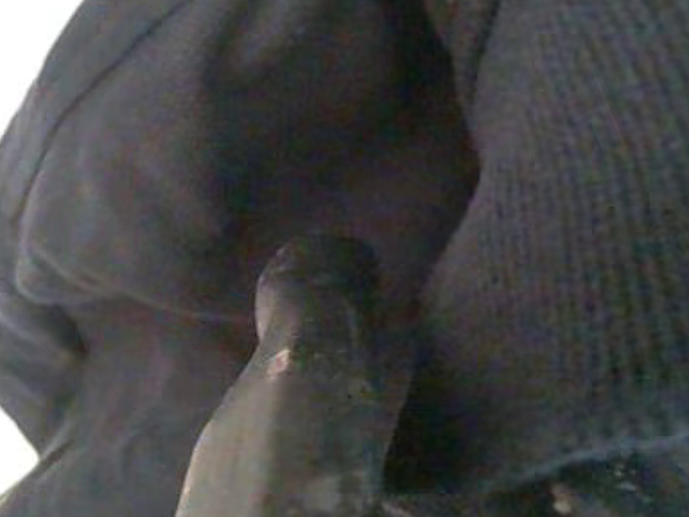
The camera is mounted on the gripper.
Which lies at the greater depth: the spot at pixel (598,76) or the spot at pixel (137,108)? the spot at pixel (137,108)
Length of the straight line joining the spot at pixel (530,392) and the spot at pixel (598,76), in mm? 26 millimeters
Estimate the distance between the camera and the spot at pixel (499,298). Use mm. 63 millimeters
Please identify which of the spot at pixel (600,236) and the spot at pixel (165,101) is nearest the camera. the spot at pixel (600,236)
